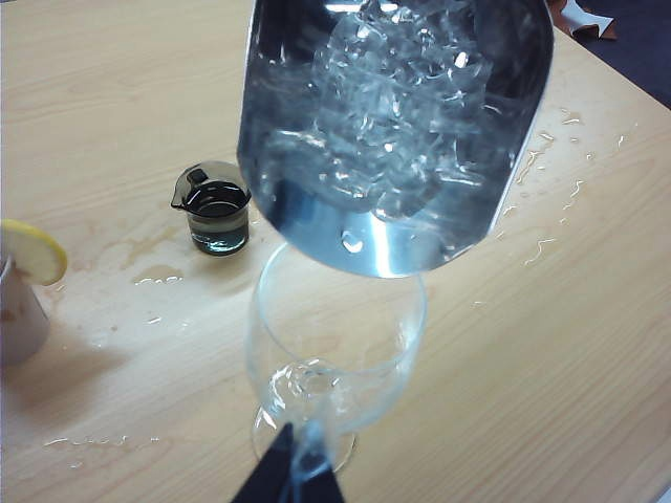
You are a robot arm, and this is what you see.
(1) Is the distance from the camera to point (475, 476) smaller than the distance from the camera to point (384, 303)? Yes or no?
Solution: yes
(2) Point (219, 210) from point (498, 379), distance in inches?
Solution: 10.4
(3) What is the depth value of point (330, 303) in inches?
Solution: 15.8
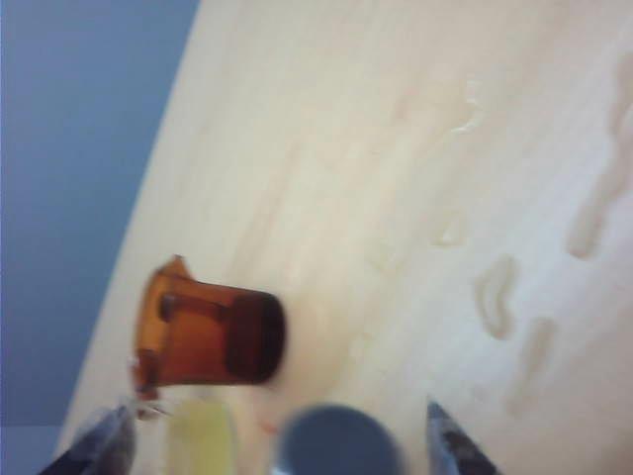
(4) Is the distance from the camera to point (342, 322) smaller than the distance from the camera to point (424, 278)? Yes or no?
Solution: no
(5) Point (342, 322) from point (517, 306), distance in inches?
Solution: 3.3
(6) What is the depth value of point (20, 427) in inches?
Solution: 31.6
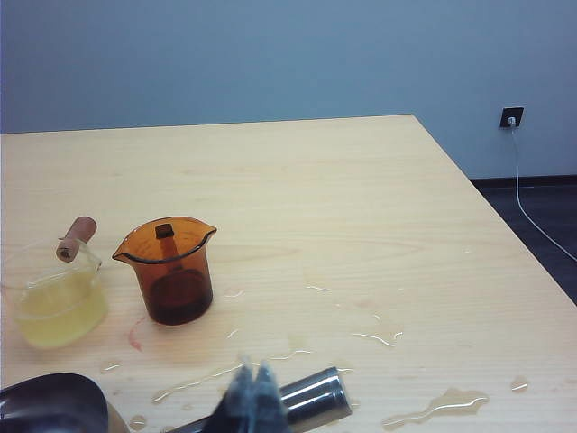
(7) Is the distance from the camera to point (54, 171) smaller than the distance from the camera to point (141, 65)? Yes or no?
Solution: yes
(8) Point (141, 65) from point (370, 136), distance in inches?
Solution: 47.4
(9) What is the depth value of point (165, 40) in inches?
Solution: 58.1
